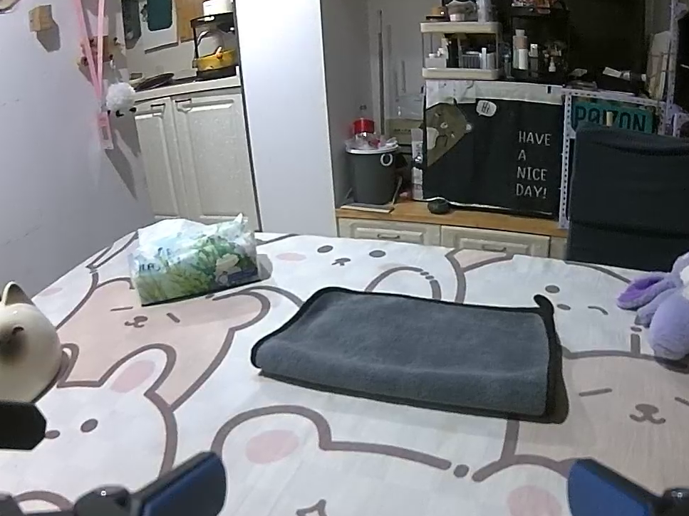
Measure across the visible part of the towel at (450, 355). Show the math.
Actual size ≈ 31.8 cm
Edge pixels: (252, 348), (561, 359)
Size in pixels = √((561 - 252)² + (359 - 348)²) = 309 px
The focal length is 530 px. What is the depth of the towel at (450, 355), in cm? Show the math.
Distance = focal length × actual size / size in pixels = 530 × 31.8 / 309 = 54.5 cm
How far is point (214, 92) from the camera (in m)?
2.314
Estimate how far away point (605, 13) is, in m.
1.959
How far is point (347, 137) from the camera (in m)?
2.415
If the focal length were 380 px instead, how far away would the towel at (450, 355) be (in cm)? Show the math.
Distance = focal length × actual size / size in pixels = 380 × 31.8 / 309 = 39.1 cm
